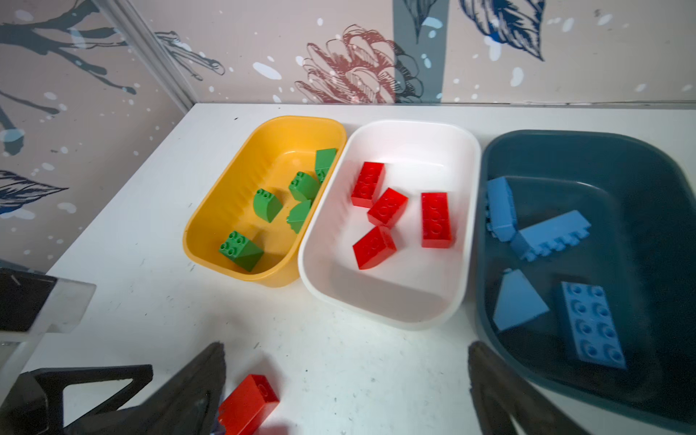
Q1. Scanning the image from left to right, would you reach the light blue sloped plastic brick near (x=520, y=305) after or before the gripper?
A1. after

Q2. Does moving the light blue sloped plastic brick near (x=520, y=305) to the image centre require increasing its x-coordinate?
A2. no

